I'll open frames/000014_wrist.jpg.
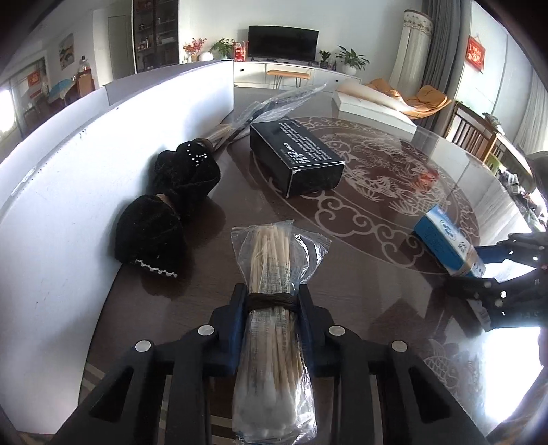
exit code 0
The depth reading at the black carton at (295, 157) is 17.4cm.
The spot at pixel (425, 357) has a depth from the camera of 10.5cm.
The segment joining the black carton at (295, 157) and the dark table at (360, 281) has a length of 11.5cm.
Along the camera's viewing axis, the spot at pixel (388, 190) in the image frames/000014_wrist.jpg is 21.8cm out.
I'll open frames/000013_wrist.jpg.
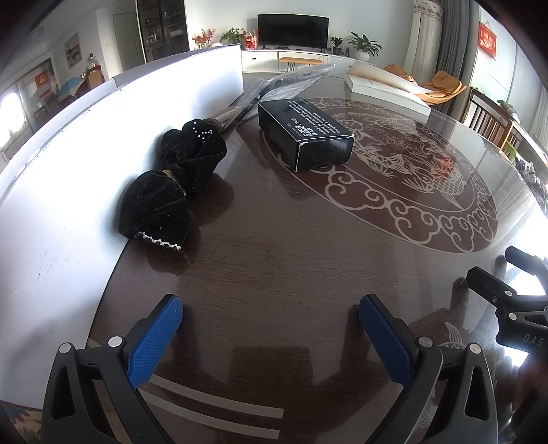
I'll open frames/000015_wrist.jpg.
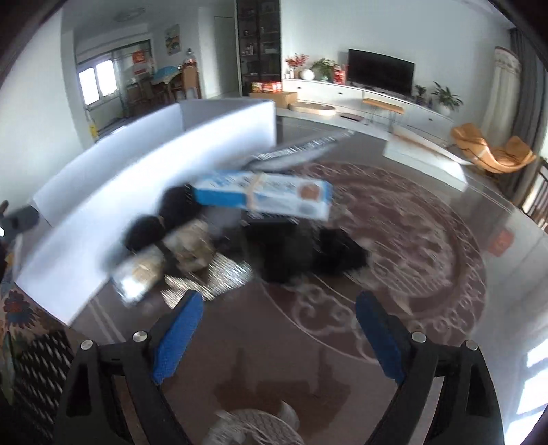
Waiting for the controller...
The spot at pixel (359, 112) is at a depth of 232.8cm.
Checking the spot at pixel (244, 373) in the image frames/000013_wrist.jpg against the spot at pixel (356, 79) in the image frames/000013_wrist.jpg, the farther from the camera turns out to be the spot at pixel (356, 79) in the image frames/000013_wrist.jpg.
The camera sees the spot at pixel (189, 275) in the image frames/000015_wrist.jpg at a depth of 17.7cm.
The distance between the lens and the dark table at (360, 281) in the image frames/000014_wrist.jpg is 14.4cm.
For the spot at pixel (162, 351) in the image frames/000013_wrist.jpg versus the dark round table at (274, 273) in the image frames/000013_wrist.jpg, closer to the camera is the spot at pixel (162, 351) in the image frames/000013_wrist.jpg.
